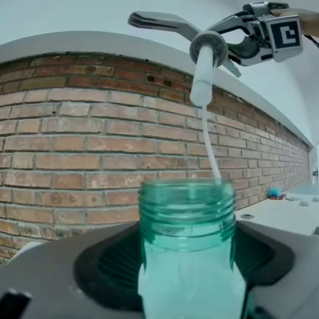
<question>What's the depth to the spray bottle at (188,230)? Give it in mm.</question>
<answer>56 mm</answer>
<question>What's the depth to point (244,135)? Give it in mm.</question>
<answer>589 mm</answer>
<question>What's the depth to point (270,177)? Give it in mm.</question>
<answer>647 mm</answer>
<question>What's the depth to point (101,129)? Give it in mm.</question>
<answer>397 mm</answer>
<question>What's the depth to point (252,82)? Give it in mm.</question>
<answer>469 mm</answer>
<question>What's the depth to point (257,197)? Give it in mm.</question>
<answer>581 mm</answer>
